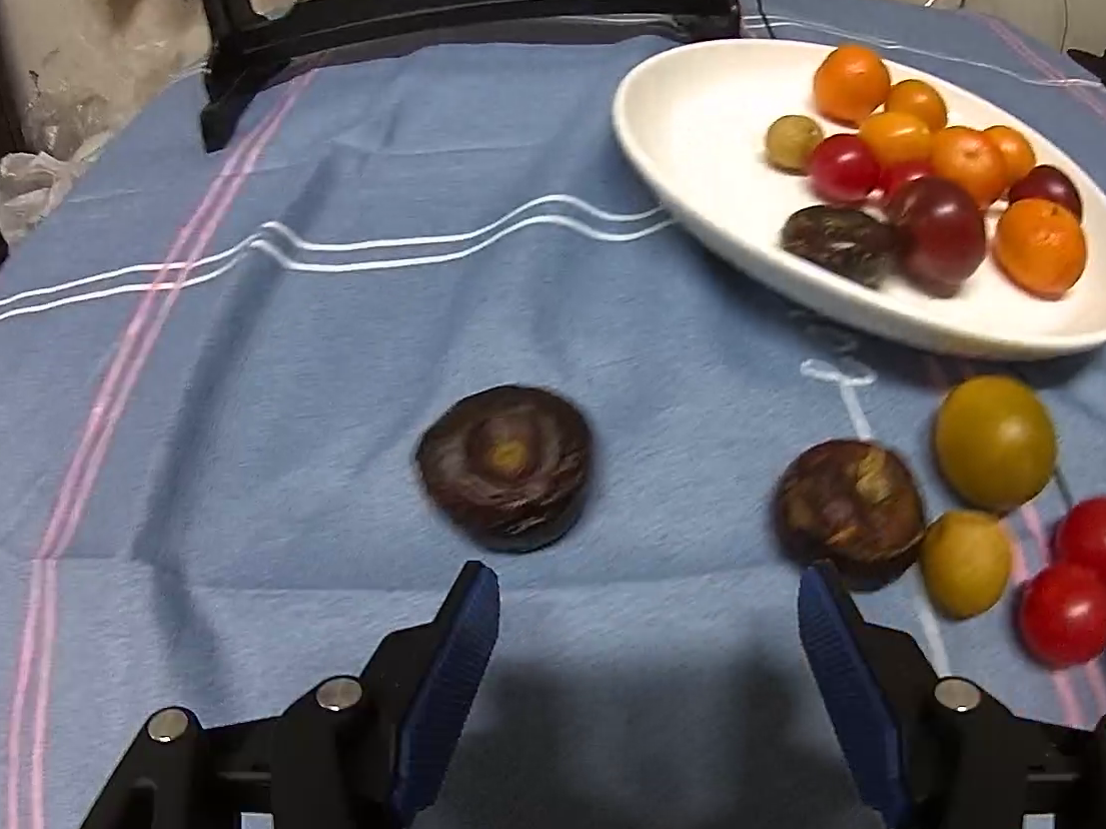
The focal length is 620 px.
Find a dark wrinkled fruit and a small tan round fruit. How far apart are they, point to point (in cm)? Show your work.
Dark wrinkled fruit: at (507, 456), depth ≈ 14.7 cm
Small tan round fruit: at (964, 547), depth ≈ 13.8 cm
Offset in the image plane ≈ 11.6 cm
Depth offset = 14.7 - 13.8 = 0.9 cm
Straight-line distance = √(offset in the image plane² + depth offset²) = √(11.6² + 0.9²) = 11.6 cm
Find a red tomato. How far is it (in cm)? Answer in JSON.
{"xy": [1103, 538], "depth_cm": 14.0}
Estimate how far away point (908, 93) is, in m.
0.278
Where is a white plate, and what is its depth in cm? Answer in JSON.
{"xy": [692, 112], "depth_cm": 27.4}
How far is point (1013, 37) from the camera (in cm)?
50.6
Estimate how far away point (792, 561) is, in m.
0.157
